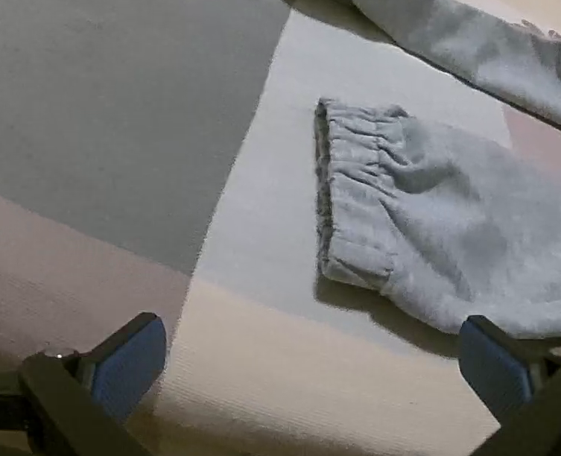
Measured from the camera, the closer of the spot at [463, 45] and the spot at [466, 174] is the spot at [466, 174].
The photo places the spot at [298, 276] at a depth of 0.231 m.
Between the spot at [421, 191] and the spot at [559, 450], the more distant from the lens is the spot at [421, 191].
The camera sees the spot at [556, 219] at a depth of 0.269 m.
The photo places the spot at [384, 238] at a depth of 0.233 m.
